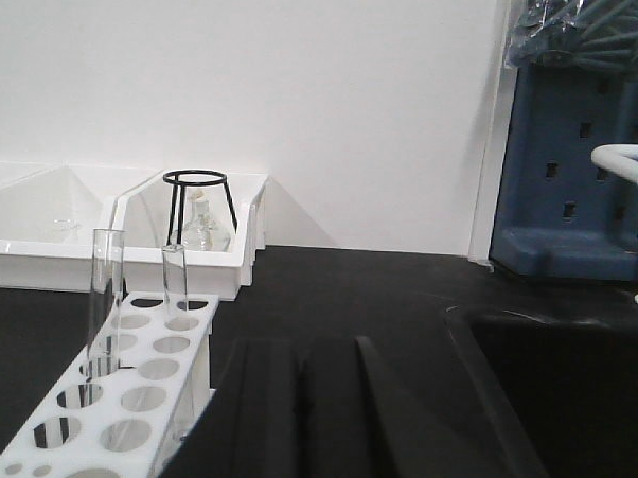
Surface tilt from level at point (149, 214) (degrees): 89
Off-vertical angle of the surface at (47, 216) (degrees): 6
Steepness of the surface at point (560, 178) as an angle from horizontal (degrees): 89
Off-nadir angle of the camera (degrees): 72
